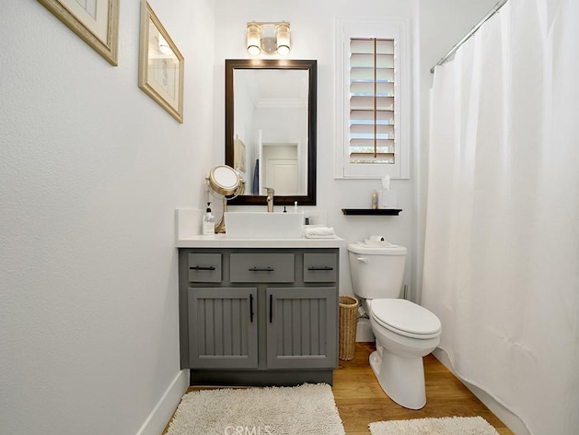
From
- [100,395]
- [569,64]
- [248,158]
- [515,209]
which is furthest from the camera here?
[248,158]

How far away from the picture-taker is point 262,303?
1.31m

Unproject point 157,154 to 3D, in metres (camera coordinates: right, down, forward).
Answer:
(-0.58, -0.28, 1.07)

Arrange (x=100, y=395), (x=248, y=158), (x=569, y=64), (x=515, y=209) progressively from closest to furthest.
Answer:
1. (x=100, y=395)
2. (x=569, y=64)
3. (x=515, y=209)
4. (x=248, y=158)

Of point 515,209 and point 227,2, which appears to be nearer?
point 515,209

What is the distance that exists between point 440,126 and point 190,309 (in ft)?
6.28

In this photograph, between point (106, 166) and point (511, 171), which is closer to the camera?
point (106, 166)

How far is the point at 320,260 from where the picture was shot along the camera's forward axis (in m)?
1.31

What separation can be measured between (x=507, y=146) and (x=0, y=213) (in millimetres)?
1722

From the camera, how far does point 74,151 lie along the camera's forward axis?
639 mm

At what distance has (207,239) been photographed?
1.33m

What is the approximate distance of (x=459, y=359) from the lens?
4.44ft

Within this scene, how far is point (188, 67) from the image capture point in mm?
1412

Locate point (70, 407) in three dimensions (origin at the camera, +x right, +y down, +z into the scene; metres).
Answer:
(-0.57, 0.49, 0.63)

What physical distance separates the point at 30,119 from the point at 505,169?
168 cm

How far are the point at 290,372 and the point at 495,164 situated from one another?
1.53 meters

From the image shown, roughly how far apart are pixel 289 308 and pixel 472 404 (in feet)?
3.53

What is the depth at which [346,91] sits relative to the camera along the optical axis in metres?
1.89

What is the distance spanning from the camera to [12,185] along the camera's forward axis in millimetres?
498

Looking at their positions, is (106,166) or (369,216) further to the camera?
(369,216)

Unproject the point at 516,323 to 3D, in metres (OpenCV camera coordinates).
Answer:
(1.00, 0.47, 1.06)

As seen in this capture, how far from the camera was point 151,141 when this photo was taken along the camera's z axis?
3.33 ft

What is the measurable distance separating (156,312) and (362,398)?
3.73 feet
